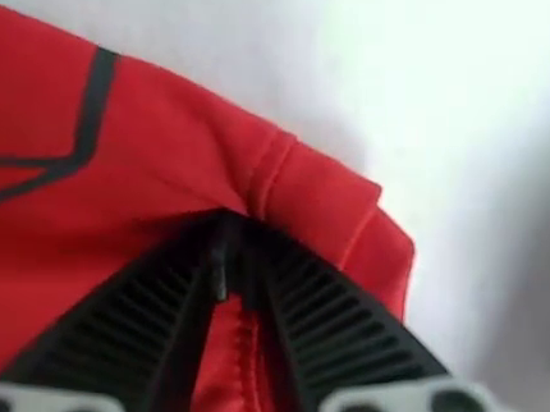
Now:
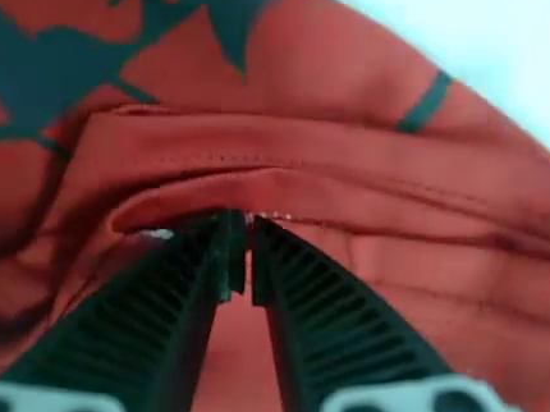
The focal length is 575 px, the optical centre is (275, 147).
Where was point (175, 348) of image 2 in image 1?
on the gripper
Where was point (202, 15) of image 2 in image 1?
out of view
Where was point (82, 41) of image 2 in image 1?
out of view
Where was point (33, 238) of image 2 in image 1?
out of view
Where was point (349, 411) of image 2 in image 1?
on the gripper
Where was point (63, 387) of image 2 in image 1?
on the gripper
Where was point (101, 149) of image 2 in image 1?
out of view
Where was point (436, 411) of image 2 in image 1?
on the gripper
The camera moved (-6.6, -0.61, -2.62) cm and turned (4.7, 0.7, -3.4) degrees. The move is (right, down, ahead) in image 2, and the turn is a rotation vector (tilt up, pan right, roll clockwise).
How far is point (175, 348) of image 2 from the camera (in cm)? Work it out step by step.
Same point in image 1: it moves with the camera, so can't triangulate
Depth: about 9.0 cm
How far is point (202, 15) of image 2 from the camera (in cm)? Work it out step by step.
Same point in image 1: out of view, so can't triangulate
Depth: about 12.4 cm
